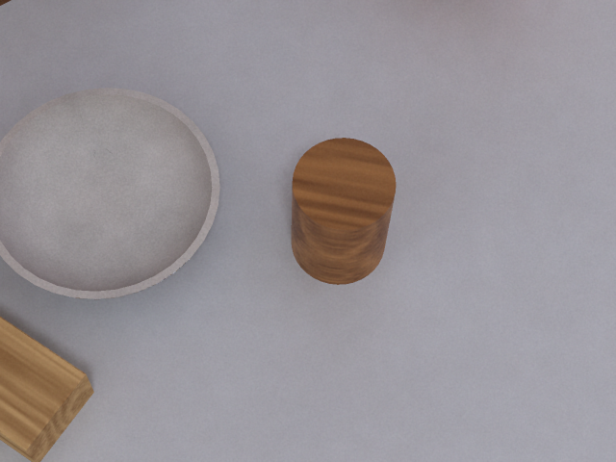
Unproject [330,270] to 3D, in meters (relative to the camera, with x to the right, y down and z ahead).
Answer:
(0.008, 0.015, 0.450)

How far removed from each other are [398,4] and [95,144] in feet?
0.470

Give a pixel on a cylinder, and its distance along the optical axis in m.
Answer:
(341, 210), 0.420 m

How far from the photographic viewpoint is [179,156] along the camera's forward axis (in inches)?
18.55

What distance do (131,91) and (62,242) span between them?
6.4cm

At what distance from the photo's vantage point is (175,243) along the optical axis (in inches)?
18.05

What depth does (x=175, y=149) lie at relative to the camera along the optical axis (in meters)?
0.472

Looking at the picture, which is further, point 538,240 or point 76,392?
point 538,240

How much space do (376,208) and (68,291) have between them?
0.375 feet

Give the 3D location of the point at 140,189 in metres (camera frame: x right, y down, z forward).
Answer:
(-0.066, -0.016, 0.472)

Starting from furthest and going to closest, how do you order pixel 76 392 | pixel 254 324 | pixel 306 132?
pixel 306 132
pixel 254 324
pixel 76 392

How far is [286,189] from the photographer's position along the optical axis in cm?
47.8

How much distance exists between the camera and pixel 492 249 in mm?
468

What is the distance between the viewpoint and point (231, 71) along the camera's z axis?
1.642ft

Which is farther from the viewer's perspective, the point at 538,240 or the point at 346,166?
the point at 538,240

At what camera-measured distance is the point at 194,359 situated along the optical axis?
44.7cm

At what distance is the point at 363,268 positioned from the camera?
452 millimetres

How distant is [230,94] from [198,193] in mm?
54
